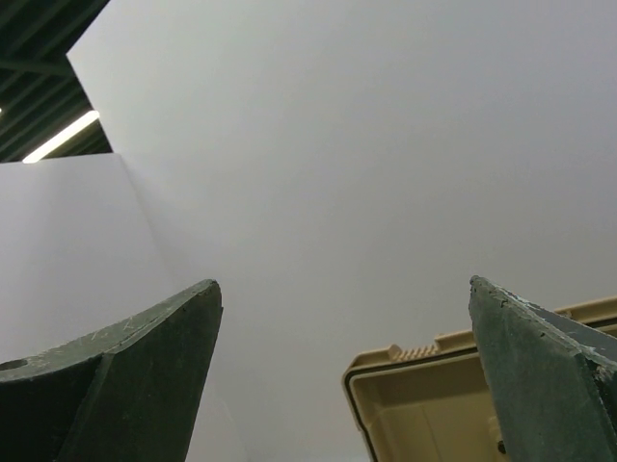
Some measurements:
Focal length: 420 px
How long would a straight line from the spot at (249, 225) to the spot at (329, 26) be (centimeters)? Just the number.
=> 45.0
What depth would a depth sensor at the camera report for the spot at (249, 225) (centimeters)? Just the number.
=> 97.1
From the camera's point of view, which is nearer: the spot at (329, 26) or the spot at (324, 376)?
=> spot at (329, 26)
